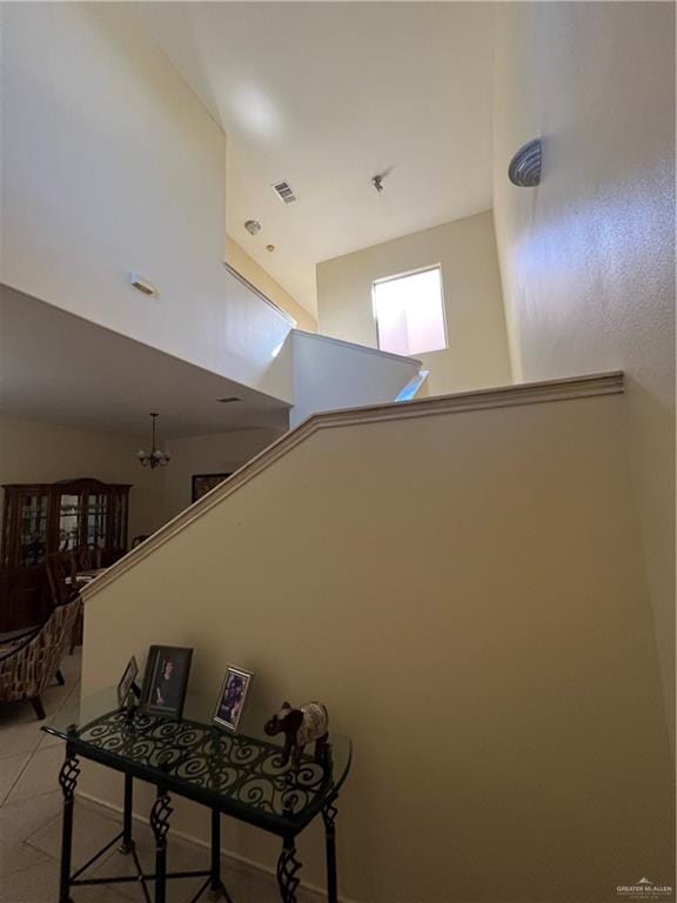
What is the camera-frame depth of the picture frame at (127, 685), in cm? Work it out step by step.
Edge pixels: (130, 657), (133, 707)
Actual size across the line of sight: about 22.2 cm
Apparent size = sqrt((133 - 130)^2 + (707 - 657)^2) = 50 px
Focal length: about 390 px
Depth = focal length * actual size / apparent size = 390 * 22.2 / 50 = 173.2 cm
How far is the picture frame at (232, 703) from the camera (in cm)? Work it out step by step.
Edge pixels: (240, 668), (224, 728)
Actual size across the line of sight: about 24.4 cm
Apparent size = sqrt((240 - 224)^2 + (728 - 668)^2) = 62 px
Depth = focal length * actual size / apparent size = 390 * 24.4 / 62 = 153.5 cm
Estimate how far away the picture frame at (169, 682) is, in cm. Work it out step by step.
Edge pixels: (171, 645), (159, 716)
Actual size across the line of sight: about 30.5 cm
Apparent size = sqrt((171 - 159)^2 + (716 - 645)^2) = 72 px
Depth = focal length * actual size / apparent size = 390 * 30.5 / 72 = 165.2 cm
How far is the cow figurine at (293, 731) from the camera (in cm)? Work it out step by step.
Edge pixels: (296, 706), (296, 769)
Actual size across the line of sight: about 20.0 cm
Apparent size = 769 - 706 = 63 px
Depth = focal length * actual size / apparent size = 390 * 20.0 / 63 = 123.8 cm
